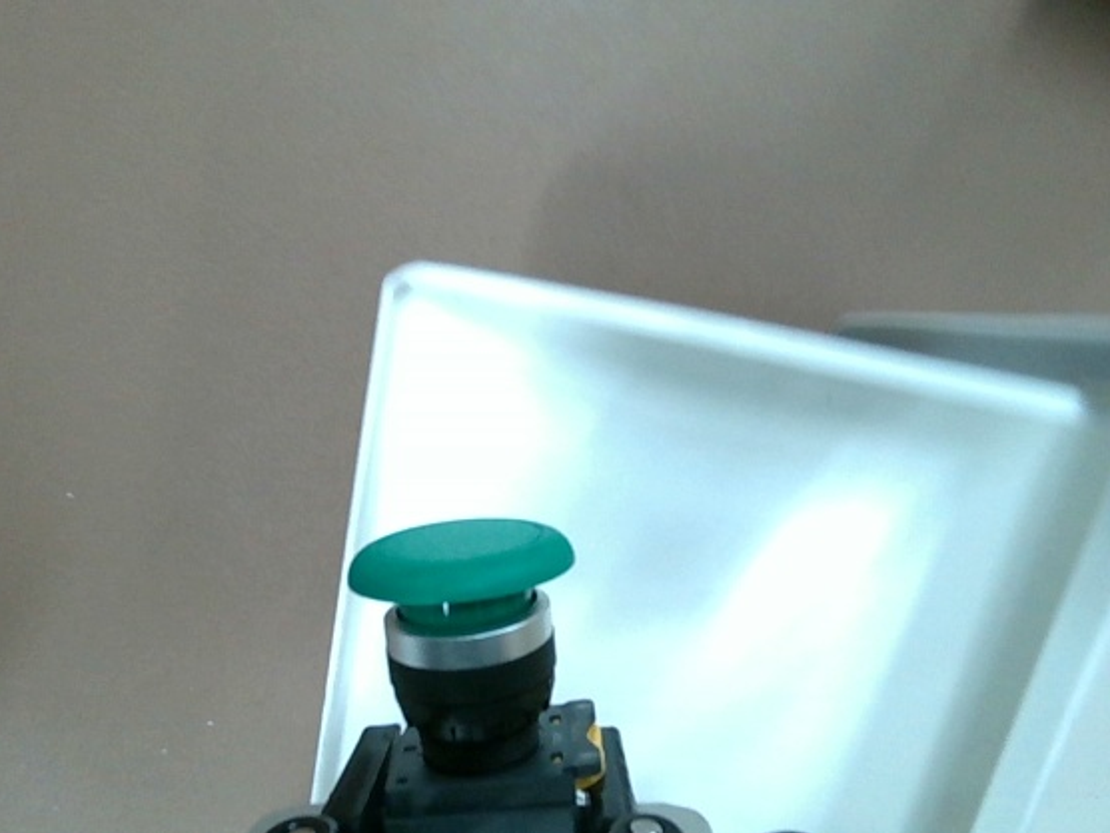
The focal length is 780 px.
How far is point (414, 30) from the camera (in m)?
0.258
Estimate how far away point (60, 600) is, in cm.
31.0
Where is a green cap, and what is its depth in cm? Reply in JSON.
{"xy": [482, 568], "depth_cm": 12.3}
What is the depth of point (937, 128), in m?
0.265
